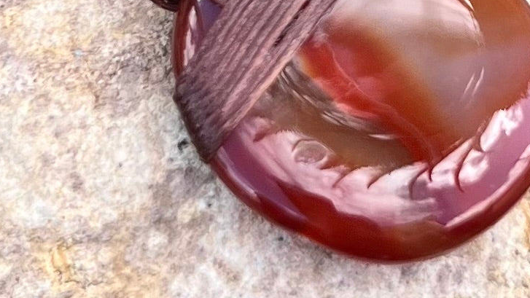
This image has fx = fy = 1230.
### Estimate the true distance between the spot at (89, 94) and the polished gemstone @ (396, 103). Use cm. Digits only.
3.7

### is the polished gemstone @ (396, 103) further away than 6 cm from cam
Yes

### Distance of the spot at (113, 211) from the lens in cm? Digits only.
13.9

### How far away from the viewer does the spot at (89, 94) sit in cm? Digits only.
14.3

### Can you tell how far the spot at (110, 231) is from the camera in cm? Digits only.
13.8

